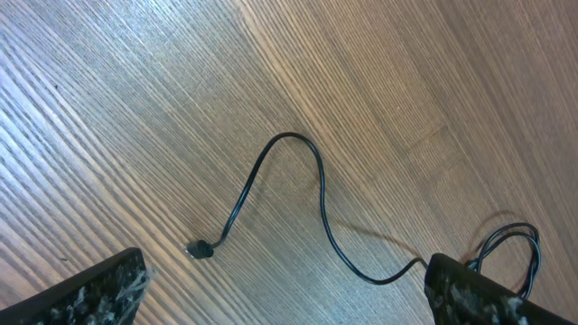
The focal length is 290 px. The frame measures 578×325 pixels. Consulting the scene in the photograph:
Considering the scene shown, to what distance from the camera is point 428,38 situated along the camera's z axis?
23.6cm

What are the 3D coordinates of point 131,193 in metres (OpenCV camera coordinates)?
(-0.113, 0.021, 0.208)

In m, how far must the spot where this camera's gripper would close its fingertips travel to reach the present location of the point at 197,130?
0.14

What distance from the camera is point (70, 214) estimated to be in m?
0.20

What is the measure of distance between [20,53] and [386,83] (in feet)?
0.82

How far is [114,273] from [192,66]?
0.16 meters

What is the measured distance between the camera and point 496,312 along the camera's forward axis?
6.5 cm

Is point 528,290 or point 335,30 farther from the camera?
point 528,290

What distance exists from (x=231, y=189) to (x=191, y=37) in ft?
0.36

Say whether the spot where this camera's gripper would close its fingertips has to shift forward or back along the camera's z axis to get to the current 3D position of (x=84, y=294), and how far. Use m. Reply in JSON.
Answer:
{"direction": "back", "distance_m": 0.028}

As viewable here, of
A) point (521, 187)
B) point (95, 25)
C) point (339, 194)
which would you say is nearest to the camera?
point (95, 25)

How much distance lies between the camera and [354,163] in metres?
0.24

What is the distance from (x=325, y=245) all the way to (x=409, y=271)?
0.297ft

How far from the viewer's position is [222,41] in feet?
0.67

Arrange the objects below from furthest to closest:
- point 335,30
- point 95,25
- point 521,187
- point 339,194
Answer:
1. point 521,187
2. point 339,194
3. point 335,30
4. point 95,25

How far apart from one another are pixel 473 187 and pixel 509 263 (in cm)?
10.0

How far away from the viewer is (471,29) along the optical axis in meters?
0.24

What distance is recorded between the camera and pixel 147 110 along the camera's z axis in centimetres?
20.1

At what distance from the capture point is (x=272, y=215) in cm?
23.3

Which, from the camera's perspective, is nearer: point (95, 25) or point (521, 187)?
point (95, 25)

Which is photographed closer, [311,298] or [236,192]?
[236,192]

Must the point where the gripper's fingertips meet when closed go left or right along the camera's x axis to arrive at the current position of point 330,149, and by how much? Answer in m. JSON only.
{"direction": "right", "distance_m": 0.033}

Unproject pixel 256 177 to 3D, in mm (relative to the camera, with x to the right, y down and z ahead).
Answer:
(-25, 11, 225)

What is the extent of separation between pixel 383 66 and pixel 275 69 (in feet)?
0.29

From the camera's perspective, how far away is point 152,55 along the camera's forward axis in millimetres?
195

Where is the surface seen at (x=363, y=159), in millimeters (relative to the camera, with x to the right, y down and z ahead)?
(61, -3, 242)

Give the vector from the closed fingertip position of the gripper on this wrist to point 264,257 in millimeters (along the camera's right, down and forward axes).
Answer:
(-20, 43, 143)
